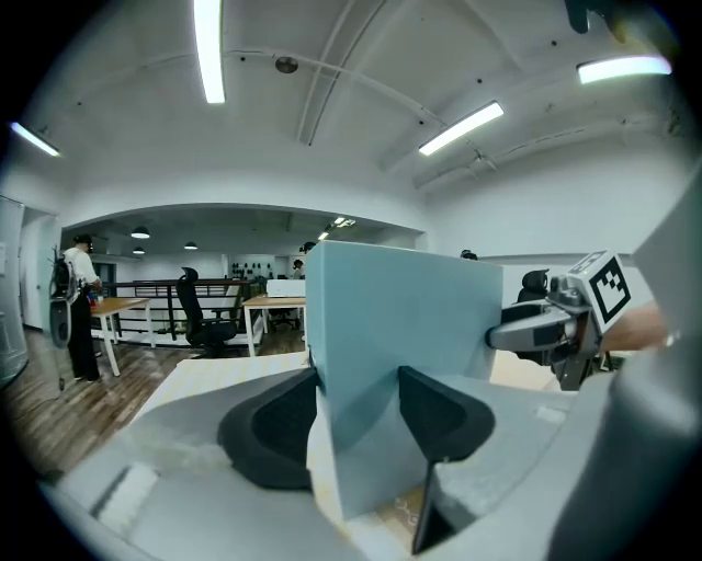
the spot at column 255, row 225 z-depth - 17.6 feet
the spot at column 495, row 213 depth - 7.2 feet
farther from viewpoint the spot at column 341, row 179 vs the spot at column 434, row 192 - The spot at column 434, row 192
estimated depth of the spot at column 238, row 341 - 6.9 feet
depth reading for the spot at column 332, row 213 - 8.5 feet
